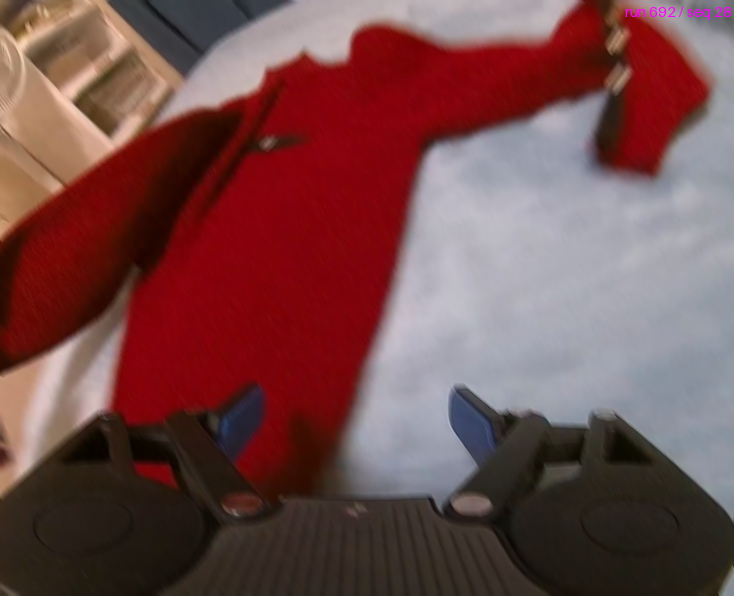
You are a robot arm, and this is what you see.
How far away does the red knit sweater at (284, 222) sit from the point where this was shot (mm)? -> It's roughly 317mm from the lens.
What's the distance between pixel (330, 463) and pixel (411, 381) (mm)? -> It comes to 68mm.
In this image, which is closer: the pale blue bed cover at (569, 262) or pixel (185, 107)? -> The pale blue bed cover at (569, 262) is closer to the camera.
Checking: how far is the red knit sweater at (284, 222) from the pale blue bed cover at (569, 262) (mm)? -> Just about 223mm.
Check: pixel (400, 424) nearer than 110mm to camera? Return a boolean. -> False
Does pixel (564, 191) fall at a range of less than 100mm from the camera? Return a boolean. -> False
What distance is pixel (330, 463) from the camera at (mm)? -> I'd say 214mm.
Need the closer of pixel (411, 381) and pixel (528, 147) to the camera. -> Looks like pixel (411, 381).
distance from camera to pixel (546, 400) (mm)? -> I'd estimate 181mm.
